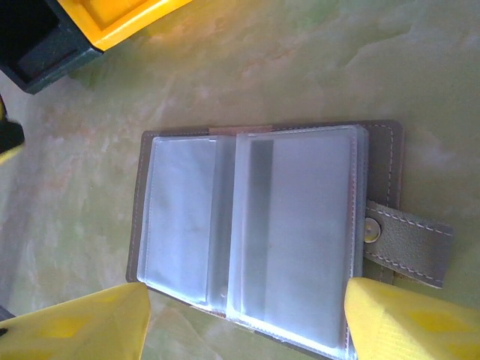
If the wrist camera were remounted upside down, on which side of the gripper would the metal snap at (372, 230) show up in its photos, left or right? left
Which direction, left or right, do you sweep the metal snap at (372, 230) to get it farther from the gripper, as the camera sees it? right
